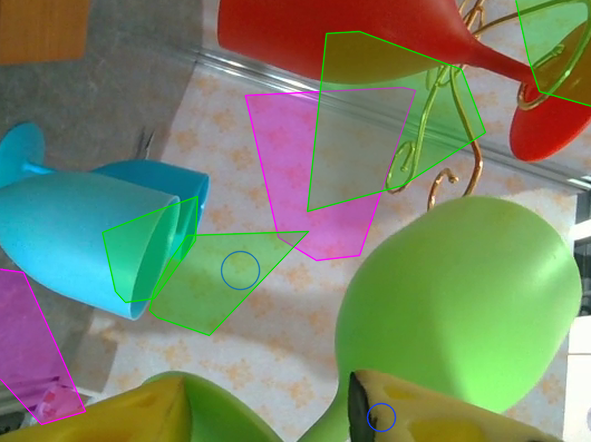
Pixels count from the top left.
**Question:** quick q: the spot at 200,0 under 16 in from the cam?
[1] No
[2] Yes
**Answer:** [1]

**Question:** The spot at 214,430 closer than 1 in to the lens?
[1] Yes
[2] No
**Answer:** [2]

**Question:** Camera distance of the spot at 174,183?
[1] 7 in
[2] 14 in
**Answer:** [2]

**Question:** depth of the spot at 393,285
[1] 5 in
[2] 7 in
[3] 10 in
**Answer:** [2]

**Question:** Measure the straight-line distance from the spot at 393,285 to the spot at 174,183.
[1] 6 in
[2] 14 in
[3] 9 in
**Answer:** [3]

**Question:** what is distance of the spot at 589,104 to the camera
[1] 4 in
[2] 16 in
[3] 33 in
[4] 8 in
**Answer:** [4]

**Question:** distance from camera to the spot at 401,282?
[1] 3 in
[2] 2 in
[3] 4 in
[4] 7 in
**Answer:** [4]

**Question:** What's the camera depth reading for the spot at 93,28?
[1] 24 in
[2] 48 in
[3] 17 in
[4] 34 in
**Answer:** [3]

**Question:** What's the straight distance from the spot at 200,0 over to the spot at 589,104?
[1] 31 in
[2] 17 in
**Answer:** [1]

